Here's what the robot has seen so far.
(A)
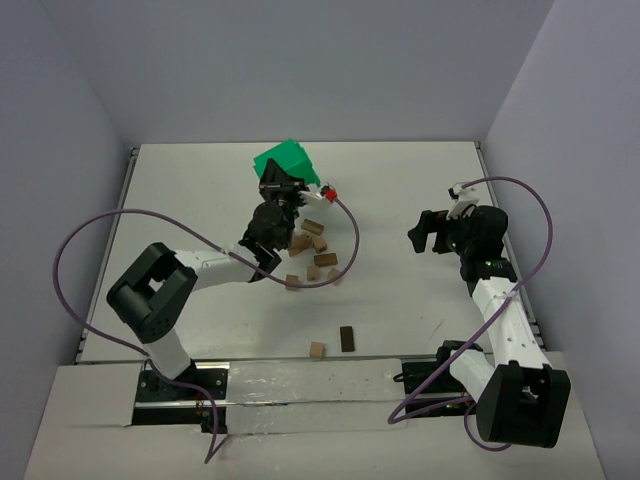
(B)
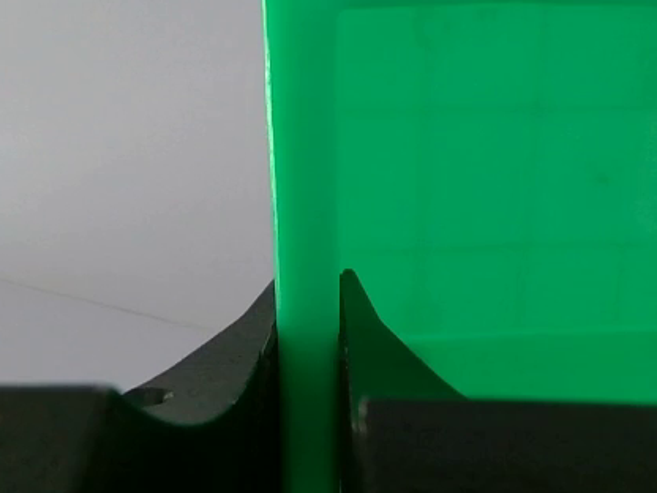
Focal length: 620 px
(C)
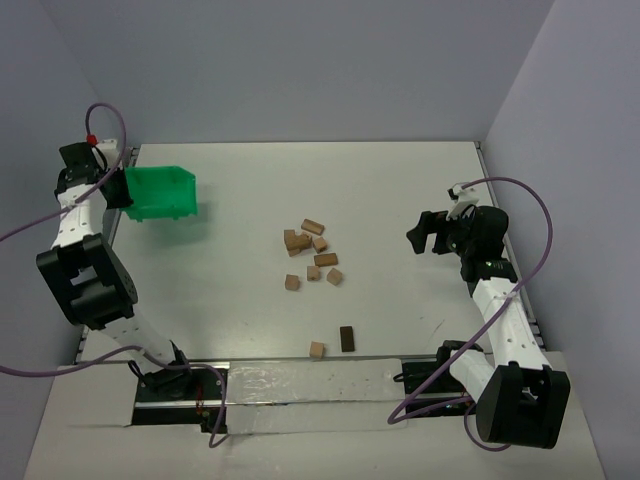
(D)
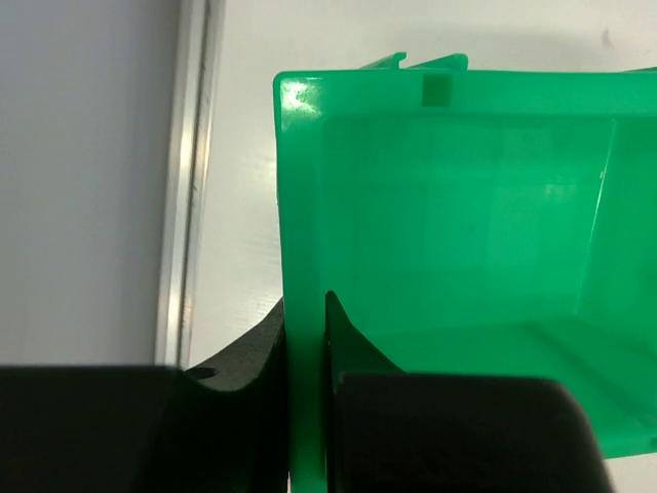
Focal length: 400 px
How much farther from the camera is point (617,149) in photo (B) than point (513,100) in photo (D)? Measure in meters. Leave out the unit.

0.108

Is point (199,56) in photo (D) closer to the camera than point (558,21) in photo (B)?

No

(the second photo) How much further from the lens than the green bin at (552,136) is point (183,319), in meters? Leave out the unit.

0.523

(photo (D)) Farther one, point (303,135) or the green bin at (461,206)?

green bin at (461,206)

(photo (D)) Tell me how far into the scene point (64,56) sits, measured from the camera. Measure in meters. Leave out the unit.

0.197

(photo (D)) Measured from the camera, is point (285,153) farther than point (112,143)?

No

